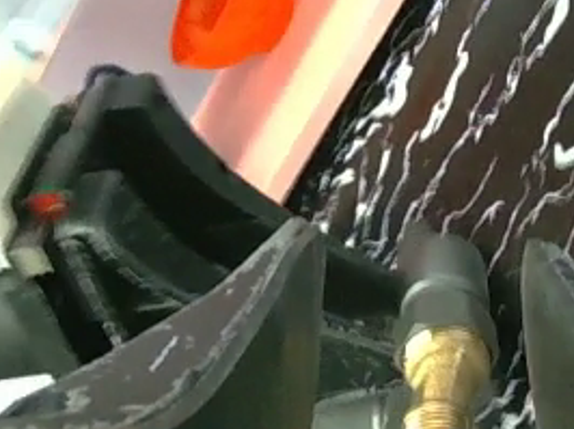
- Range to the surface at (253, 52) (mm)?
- about 606 millimetres
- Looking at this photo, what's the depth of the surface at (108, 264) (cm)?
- about 23 centimetres
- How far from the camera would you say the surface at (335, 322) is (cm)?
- about 26 centimetres
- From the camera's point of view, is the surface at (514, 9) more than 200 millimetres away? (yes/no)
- yes
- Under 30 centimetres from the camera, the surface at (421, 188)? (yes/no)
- no
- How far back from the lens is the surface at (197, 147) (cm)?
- about 28 centimetres
